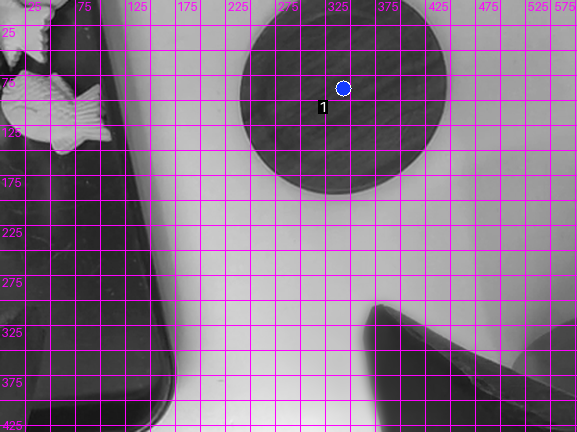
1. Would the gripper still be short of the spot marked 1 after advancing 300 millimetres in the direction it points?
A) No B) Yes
A) No
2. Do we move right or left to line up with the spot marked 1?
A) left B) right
B) right
